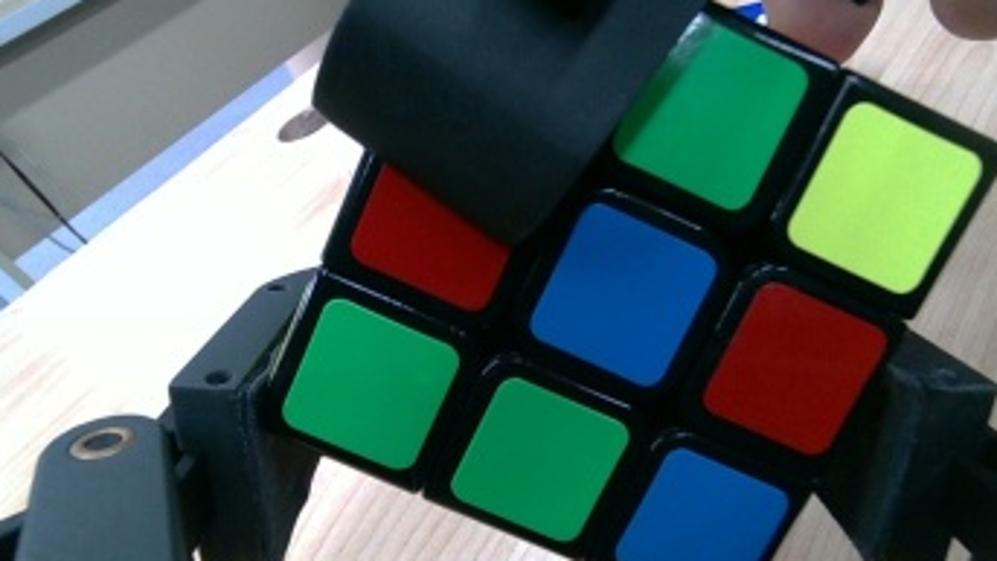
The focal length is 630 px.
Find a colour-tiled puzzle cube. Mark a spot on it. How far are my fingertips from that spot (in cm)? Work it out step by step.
Where the fingertips would meet: at (535, 310), depth ≈ 11.2 cm
Colour-tiled puzzle cube: at (597, 379), depth ≈ 7.2 cm
Forward = object depth − fingertip depth = 7.2 − 11.2 = -4.0 cm
Right of the fingertips ≈ 0.4 cm
Down from the fingertips ≈ 0.7 cm
Straight-line distance = √(forward² + right² + down²) = √((-4.0)² + 0.4² + 0.7²) = 4.1 cm
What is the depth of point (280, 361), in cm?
7.5
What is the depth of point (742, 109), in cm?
6.5
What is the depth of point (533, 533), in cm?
7.7
